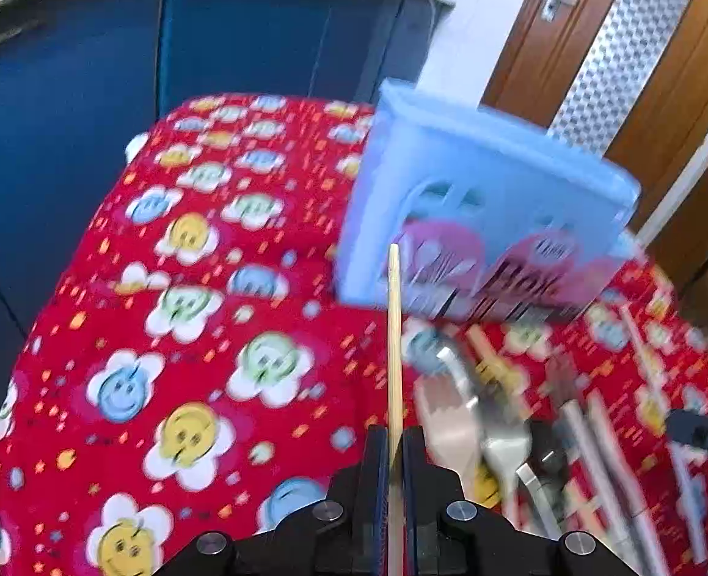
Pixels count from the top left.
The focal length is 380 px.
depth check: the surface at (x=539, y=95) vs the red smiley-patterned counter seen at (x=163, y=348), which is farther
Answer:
surface at (x=539, y=95)
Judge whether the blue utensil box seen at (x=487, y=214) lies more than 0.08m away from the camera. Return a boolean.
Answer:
true
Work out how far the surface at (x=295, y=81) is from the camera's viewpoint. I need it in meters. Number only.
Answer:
0.855
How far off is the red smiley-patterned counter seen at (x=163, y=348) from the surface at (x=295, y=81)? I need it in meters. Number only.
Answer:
0.886
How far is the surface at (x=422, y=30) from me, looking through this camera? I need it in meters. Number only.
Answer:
1.202
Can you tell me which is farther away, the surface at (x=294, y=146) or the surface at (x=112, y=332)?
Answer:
surface at (x=294, y=146)
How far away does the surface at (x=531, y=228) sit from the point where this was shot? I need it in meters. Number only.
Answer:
0.177
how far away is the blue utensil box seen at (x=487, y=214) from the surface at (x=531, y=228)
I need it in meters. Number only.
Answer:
0.027
